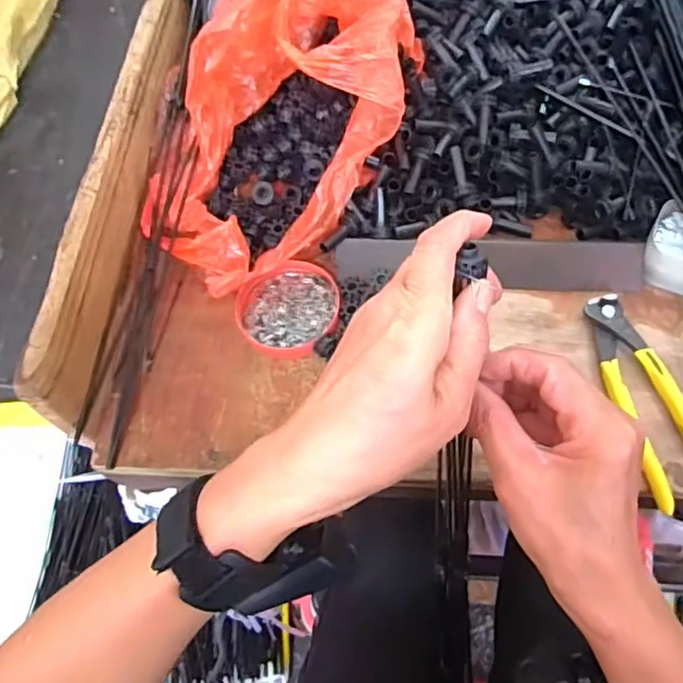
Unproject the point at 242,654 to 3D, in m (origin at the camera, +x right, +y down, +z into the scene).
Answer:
(-0.169, 0.540, 0.968)

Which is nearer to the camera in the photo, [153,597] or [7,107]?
[153,597]

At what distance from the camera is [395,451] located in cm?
23.7

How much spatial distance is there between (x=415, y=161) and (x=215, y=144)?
16.3 cm

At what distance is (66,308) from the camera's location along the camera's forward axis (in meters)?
0.41

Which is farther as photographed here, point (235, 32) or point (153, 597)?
point (235, 32)

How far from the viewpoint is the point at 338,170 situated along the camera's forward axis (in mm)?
445

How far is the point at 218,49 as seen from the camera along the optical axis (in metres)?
0.49

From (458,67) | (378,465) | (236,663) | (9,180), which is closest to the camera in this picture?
(378,465)

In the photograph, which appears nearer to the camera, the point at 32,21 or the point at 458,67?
the point at 458,67

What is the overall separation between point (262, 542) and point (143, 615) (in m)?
0.06

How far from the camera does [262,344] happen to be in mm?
462

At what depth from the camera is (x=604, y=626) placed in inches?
9.69

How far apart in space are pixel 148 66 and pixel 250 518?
0.44m

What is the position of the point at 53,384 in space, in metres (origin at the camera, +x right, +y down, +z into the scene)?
(-0.185, 0.029, 0.390)

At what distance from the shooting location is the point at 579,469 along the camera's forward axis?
249 millimetres

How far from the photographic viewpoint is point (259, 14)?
0.48m

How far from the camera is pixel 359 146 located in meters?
0.46

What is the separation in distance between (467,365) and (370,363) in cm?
4.3

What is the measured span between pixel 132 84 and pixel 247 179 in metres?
0.11

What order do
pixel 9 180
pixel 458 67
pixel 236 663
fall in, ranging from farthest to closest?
pixel 9 180 > pixel 236 663 > pixel 458 67

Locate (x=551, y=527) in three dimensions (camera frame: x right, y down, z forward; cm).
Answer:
(9.6, 8.5, 25.2)

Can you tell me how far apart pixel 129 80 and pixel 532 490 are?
45.0 cm
